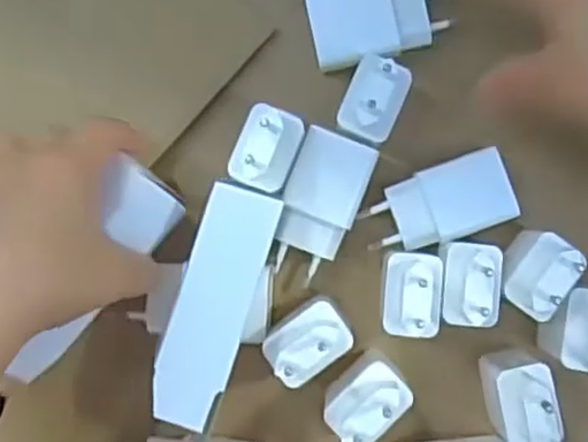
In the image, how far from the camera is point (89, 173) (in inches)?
13.04

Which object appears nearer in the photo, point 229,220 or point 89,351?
point 229,220

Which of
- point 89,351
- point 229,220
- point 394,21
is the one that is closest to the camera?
point 229,220

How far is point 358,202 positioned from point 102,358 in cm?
16.1

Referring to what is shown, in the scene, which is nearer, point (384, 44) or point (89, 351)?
point (384, 44)

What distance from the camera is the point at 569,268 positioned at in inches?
13.35

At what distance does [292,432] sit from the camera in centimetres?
41.6

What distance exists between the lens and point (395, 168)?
41.2 cm

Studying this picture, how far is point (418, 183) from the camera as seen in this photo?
0.384m

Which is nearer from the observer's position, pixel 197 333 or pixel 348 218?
pixel 197 333

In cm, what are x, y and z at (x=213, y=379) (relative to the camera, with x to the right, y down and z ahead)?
(-3.5, 7.0, 34.6)

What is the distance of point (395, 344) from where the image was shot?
409 mm

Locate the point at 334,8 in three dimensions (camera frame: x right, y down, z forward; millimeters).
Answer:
(21, -110, 384)

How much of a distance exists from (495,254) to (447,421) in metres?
0.102

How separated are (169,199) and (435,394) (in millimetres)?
174

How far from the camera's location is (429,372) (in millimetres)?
407

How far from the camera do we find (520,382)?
35.8cm

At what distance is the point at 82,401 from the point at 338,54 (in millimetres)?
229

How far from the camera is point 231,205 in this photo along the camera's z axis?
13.58 inches

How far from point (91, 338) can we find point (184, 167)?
104 millimetres

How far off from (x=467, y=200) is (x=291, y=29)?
0.136 m

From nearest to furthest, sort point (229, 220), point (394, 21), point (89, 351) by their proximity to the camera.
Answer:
point (229, 220) < point (394, 21) < point (89, 351)

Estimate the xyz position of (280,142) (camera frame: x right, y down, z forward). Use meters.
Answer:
(-0.006, -0.038, 0.358)
